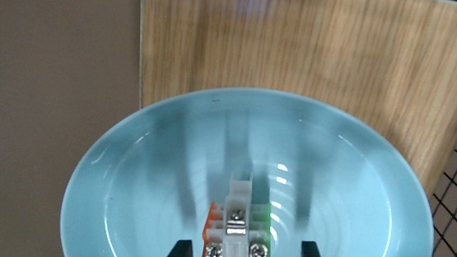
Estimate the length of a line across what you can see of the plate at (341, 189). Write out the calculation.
Actual span ≈ 17.2 cm
Edge pixels: (61, 214), (430, 214)
Span in the image = 430 - 61 = 369 px
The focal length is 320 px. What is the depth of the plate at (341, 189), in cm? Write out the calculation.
Depth = focal length · actual span / span in the image = 320 · 17.2 / 369 = 14.9 cm
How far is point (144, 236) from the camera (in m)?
0.18
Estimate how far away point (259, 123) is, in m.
0.14
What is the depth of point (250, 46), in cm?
13.6
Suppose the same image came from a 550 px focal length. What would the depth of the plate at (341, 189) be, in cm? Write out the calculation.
Depth = focal length · actual span / span in the image = 550 · 17.2 / 369 = 25.6 cm
